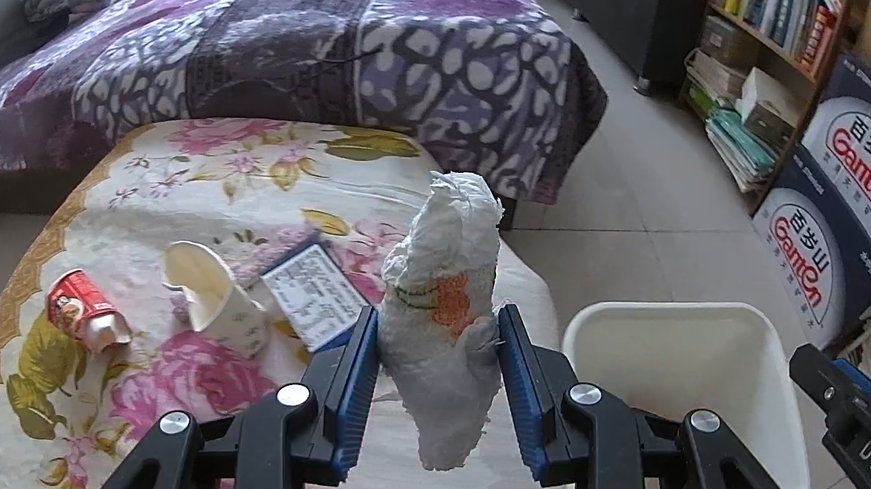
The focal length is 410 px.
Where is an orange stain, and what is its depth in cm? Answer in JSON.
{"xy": [448, 324], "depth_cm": 10.4}
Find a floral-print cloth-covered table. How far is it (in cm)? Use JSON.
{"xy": [168, 382], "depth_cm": 23.9}
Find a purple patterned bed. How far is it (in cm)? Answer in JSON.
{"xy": [291, 48], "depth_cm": 46.6}
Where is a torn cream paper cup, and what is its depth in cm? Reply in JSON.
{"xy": [215, 298], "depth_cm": 21.2}
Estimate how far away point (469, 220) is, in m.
0.105
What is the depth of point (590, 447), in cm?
6.2
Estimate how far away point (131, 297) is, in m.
0.287
